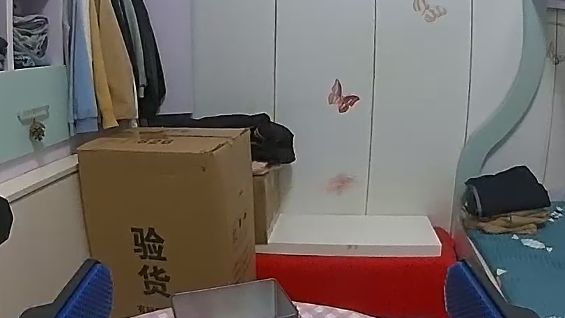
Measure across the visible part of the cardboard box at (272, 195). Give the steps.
True span: about 24.3 cm
Endpoints: (272, 167), (272, 229)
Apparent span = 229 - 167 = 62 px
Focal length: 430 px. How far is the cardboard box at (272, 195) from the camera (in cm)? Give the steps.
Distance from the camera = focal length * true span / apparent span = 430 * 24.3 / 62 = 168.5 cm
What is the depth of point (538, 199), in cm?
139.7
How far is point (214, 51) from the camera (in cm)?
175.9
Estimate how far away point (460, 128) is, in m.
1.672
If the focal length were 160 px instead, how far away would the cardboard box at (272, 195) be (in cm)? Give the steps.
Distance from the camera = focal length * true span / apparent span = 160 * 24.3 / 62 = 62.7 cm
